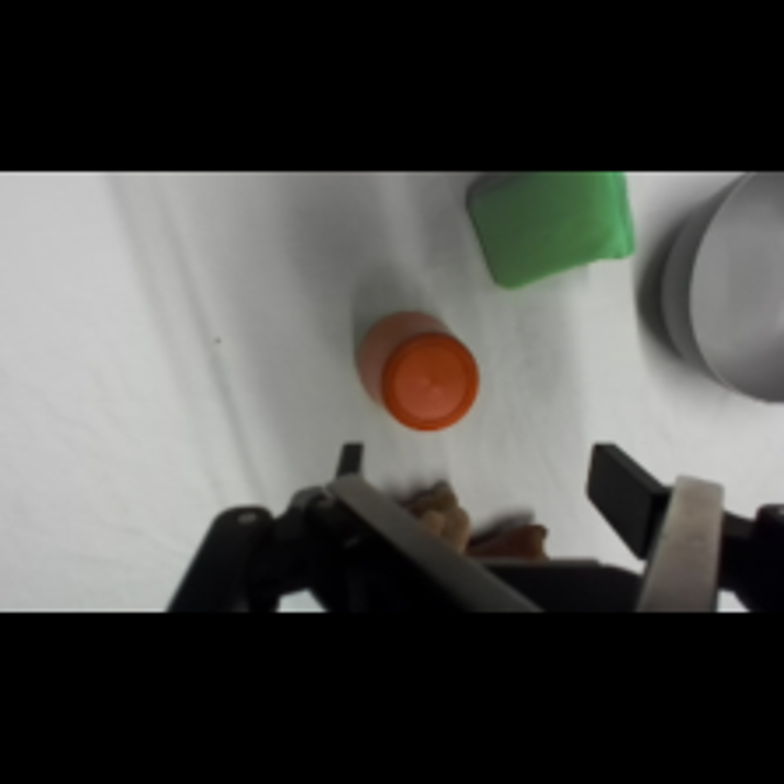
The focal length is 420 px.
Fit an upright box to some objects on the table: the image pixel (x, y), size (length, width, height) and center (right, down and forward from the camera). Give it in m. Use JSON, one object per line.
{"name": "orange bottle", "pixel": [411, 365], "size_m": [0.071, 0.062, 0.094], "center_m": [0.014, -0.017, 0.292]}

